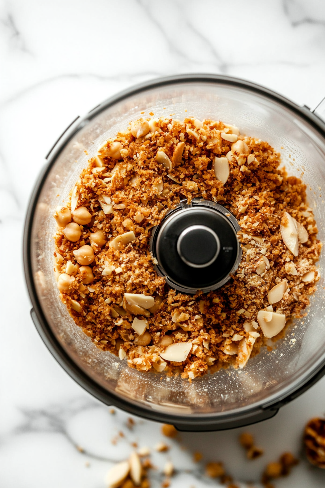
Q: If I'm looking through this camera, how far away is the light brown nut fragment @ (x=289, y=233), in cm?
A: 27.6 cm, roughly.
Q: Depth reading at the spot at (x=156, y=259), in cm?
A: 27.7 cm.
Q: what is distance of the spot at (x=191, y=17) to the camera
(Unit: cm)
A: That's 32.5 cm.
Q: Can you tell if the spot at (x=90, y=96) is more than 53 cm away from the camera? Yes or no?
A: No.
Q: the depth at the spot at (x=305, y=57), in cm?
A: I'd estimate 32.2 cm.
